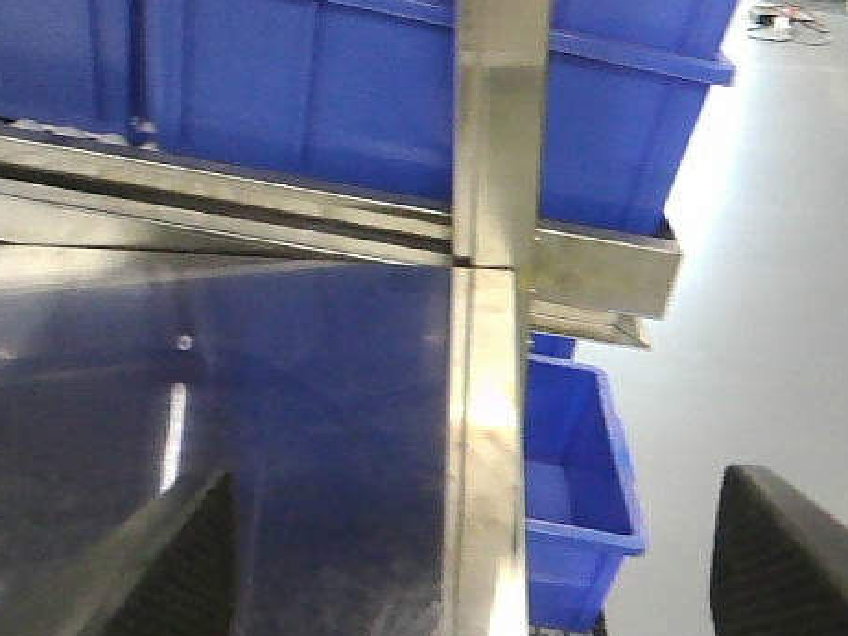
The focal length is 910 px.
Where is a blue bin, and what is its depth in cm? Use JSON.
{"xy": [572, 530], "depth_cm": 113.9}
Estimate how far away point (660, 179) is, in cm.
78.4
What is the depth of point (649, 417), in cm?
185.8
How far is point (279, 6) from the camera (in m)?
0.712
